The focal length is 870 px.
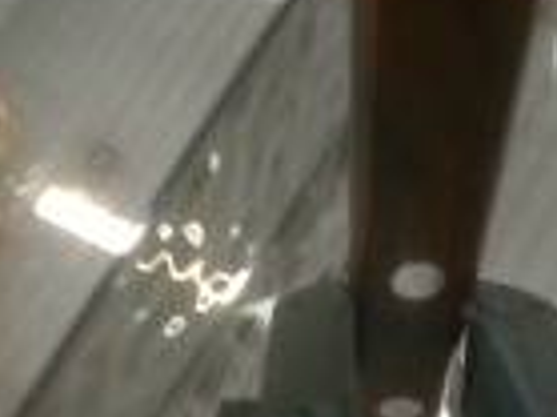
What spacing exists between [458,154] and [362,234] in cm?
1.2

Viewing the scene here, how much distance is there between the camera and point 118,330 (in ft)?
0.69

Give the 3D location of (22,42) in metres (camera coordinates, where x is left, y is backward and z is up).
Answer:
(0.097, -0.345, 0.062)

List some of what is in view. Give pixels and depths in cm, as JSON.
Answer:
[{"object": "wooden-handled fork", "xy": [446, 54], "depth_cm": 7.4}]

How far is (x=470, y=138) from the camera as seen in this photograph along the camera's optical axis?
7.8 cm

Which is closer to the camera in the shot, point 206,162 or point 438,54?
point 438,54

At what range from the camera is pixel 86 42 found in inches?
13.32

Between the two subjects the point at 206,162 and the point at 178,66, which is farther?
the point at 178,66

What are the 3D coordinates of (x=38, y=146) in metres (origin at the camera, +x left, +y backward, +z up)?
(0.085, -0.319, 0.021)

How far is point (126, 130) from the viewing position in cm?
31.5

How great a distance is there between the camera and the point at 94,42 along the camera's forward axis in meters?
0.34

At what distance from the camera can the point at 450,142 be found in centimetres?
7.8

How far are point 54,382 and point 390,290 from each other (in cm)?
12.9

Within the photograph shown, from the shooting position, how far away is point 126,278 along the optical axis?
0.20 m

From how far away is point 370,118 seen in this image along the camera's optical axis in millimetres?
78

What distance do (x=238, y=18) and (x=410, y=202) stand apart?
0.845 ft

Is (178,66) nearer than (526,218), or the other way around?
(526,218)

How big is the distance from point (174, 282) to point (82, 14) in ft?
0.52
